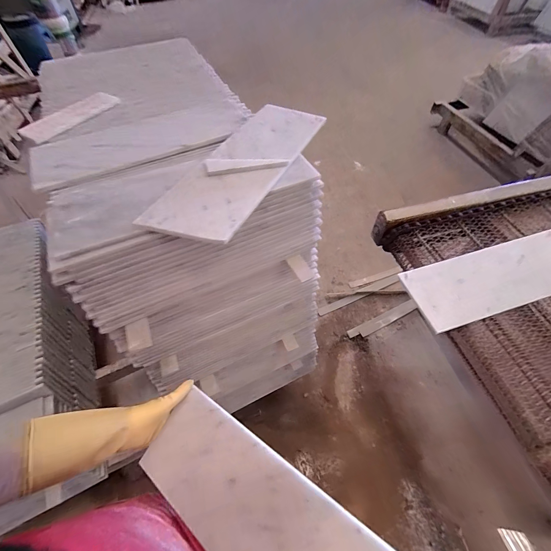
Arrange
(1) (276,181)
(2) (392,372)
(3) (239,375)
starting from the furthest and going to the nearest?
(2) (392,372)
(3) (239,375)
(1) (276,181)

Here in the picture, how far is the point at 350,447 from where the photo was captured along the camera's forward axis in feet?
3.767

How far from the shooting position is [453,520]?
104.5cm

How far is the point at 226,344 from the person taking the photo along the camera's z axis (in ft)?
2.441

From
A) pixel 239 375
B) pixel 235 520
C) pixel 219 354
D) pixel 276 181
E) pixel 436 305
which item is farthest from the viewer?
pixel 239 375

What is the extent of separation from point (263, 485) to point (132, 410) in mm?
241

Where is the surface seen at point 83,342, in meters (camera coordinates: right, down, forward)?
(-0.790, 0.275, 1.154)

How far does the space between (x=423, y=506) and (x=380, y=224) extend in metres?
1.053

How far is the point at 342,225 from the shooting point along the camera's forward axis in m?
1.947

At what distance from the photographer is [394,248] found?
79.4 centimetres

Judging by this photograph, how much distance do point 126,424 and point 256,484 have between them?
226 millimetres

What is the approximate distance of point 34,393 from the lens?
785 mm

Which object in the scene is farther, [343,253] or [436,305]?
[343,253]

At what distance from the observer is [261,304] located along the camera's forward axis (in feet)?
2.297

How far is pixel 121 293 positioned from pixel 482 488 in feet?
4.673

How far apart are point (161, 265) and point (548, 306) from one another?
2.713 feet

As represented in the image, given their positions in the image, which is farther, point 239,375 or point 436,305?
point 239,375

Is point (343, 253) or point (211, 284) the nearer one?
point (211, 284)

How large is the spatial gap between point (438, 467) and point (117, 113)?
1670 mm

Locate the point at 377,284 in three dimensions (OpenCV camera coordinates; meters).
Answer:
(0.598, 0.052, 1.633)

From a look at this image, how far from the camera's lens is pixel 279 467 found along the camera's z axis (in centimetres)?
42.5

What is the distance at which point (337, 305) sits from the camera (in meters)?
1.555

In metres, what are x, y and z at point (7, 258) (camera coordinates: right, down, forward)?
(-1.025, -0.066, 1.069)
